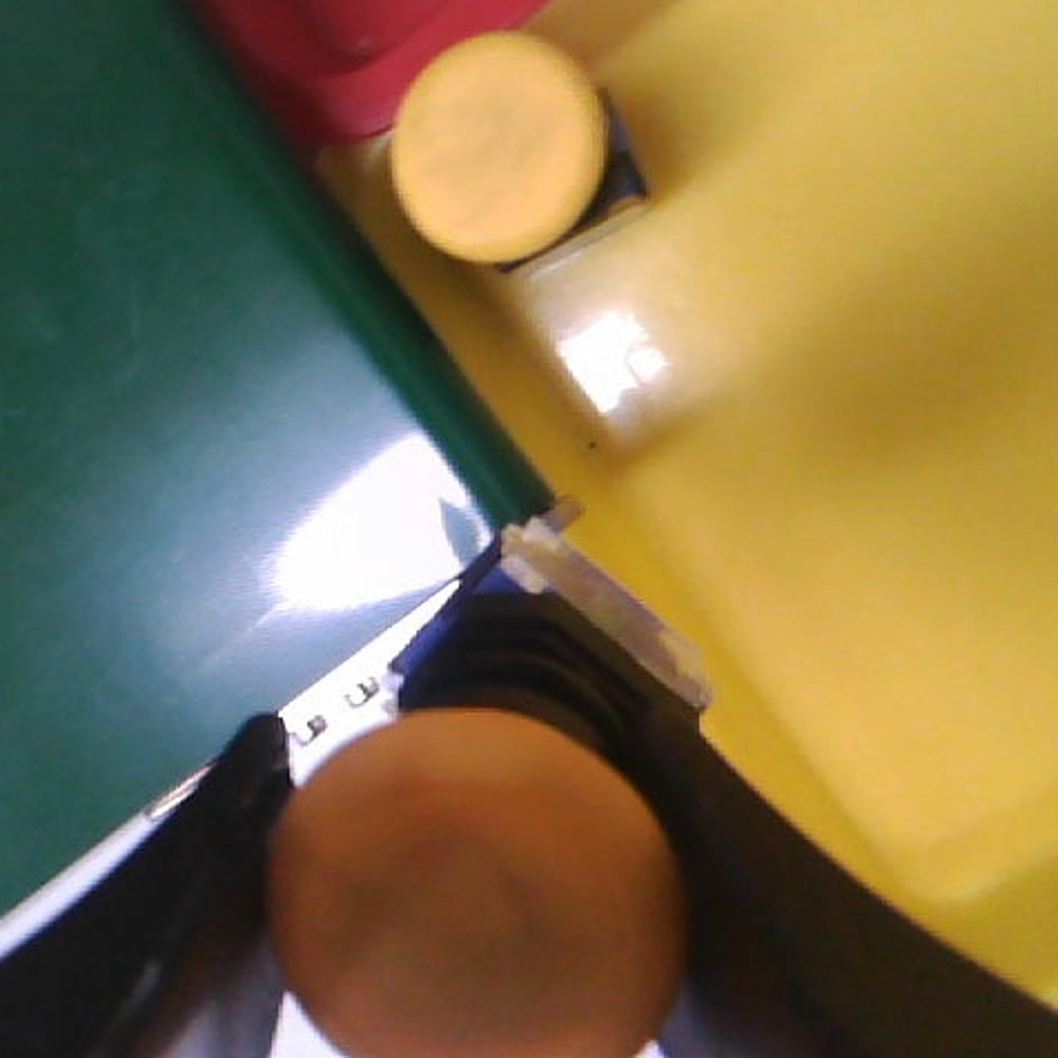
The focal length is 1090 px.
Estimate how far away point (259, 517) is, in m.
0.222
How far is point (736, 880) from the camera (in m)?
0.080
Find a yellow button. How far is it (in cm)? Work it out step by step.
Pixel: (502, 128)
Edges: (417, 228), (578, 67)
Size in the image = √((578 − 417)² + (228 − 67)²) = 228 px
True size ≈ 3.9 cm
Distance = focal length × true size ÷ size in the image = 1090 × 3.9 ÷ 228 = 18.6 cm
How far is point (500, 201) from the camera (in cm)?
19.5
